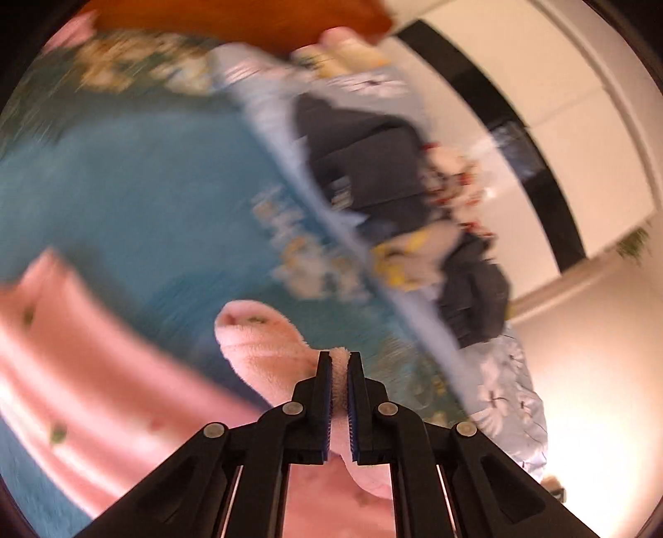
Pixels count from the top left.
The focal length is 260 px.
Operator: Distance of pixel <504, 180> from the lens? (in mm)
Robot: ~1287 mm.
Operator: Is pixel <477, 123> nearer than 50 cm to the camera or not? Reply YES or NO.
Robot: NO.
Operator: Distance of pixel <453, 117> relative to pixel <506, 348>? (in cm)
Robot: ~140.7 cm.
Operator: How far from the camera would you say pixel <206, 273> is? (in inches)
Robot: ~9.0 in.
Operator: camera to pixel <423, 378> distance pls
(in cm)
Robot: ~41.1 cm.
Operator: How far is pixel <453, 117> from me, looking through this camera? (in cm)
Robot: ~122.6 cm.
